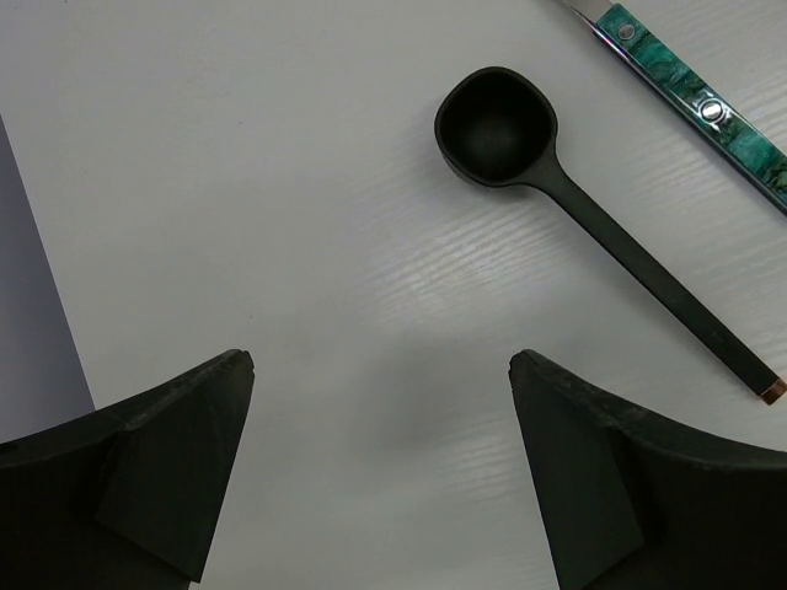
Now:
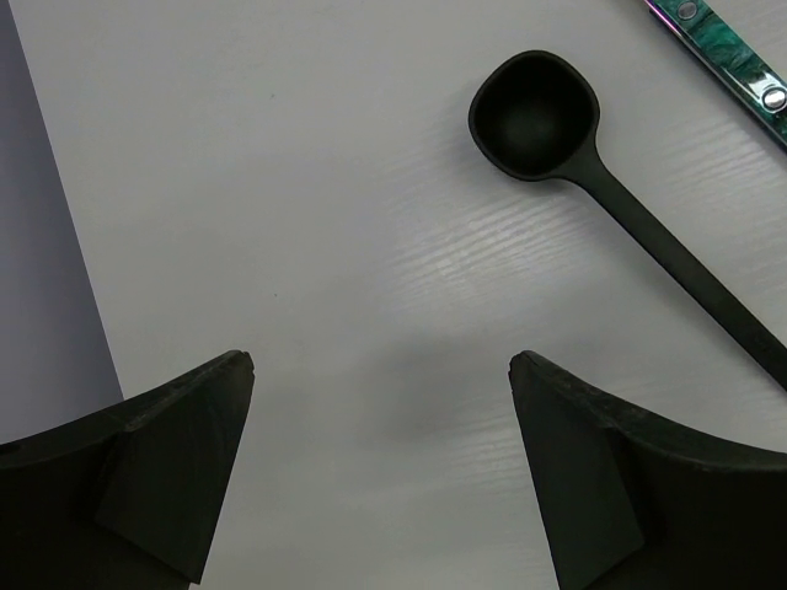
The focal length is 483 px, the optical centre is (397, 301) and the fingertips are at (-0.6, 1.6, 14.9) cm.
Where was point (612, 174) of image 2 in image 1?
[572, 180]
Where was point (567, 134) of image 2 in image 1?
[528, 144]
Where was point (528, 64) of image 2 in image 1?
[488, 79]
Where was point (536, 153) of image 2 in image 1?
[500, 162]
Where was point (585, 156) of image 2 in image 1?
[546, 164]
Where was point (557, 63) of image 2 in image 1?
[515, 78]
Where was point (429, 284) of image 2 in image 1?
[401, 299]
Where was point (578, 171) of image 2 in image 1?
[540, 177]
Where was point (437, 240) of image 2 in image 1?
[406, 255]
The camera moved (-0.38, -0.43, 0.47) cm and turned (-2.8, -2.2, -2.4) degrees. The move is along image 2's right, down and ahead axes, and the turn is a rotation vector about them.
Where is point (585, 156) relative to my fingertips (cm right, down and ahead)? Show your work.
Match in image 1: (546, 164)
Lens distortion: small, but the parallax is too slight for a reliable depth
Depth ~ 18.7 cm
Right of the camera = (x - centre x) * depth / focal length = (585 - 397) * 18.7 / 483 = 7.3 cm
Down from the camera = (y - centre y) * depth / focal length = (156 - 301) * 18.7 / 483 = -5.6 cm
Offset = (right, down, depth) - fingertips = (7.3, -5.6, 18.7) - (-0.6, 1.6, 14.9) = (7.9, -7.2, 3.8) cm
Between the fingers? no
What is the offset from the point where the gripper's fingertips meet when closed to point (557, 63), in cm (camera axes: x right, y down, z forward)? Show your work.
Match in image 1: (515, 78)
Lens distortion: small, but the parallax is too slight for a reliable depth
Depth ~ 18.3 cm
Right of the camera ~ 6.2 cm
Down from the camera ~ -9.2 cm
Offset = (right, down, depth) - fingertips = (6.2, -9.2, 18.3) - (-0.6, 1.6, 14.9) = (6.8, -10.8, 3.4) cm
Between the fingers? no
